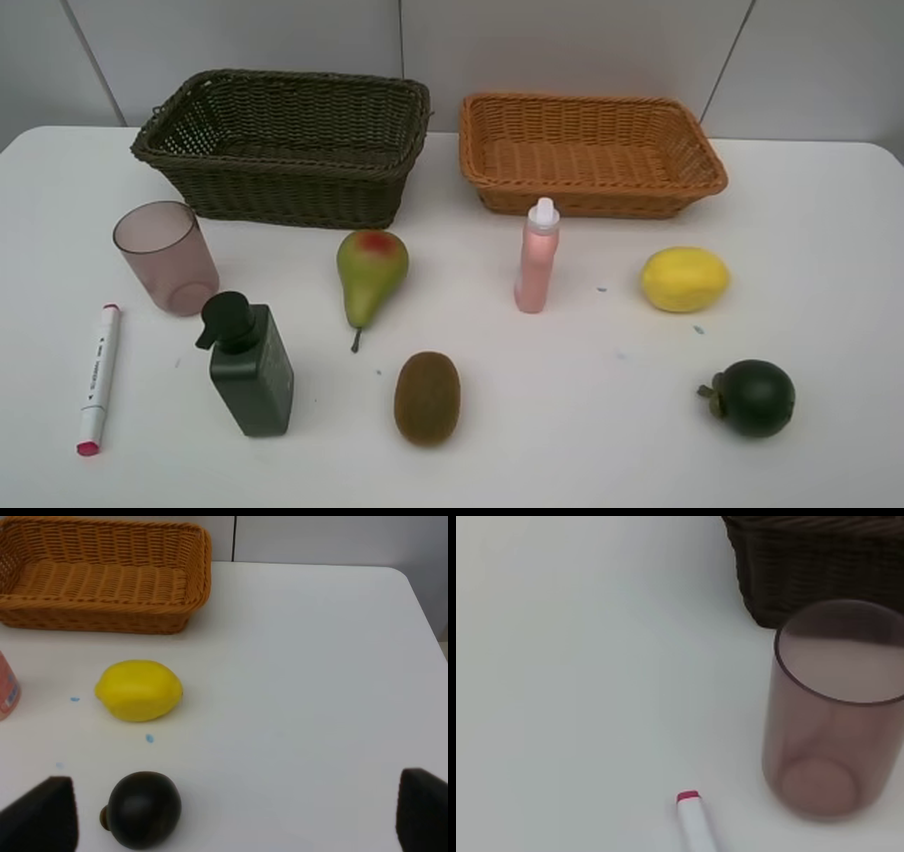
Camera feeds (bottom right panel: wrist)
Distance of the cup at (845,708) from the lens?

13.7 in.

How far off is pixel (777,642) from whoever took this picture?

14.5 in.

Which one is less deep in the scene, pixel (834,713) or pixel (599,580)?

Pixel (834,713).

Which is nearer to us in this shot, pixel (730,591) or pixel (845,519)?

Pixel (845,519).

